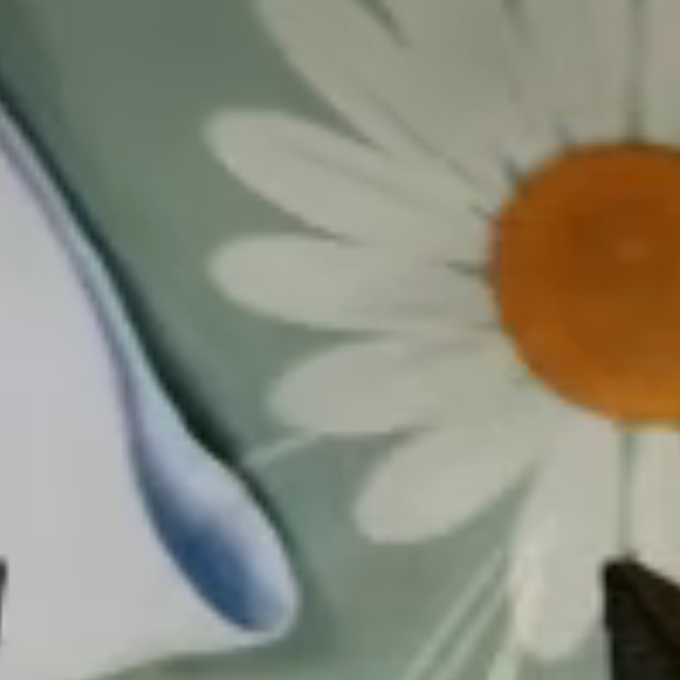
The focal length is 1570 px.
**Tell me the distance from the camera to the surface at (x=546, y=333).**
21.0 cm

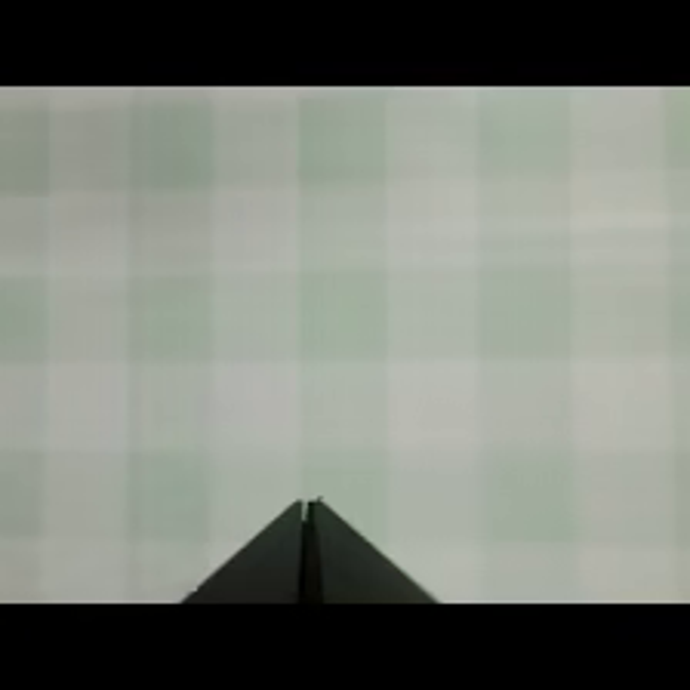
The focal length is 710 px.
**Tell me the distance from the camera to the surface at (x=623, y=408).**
30.7 cm

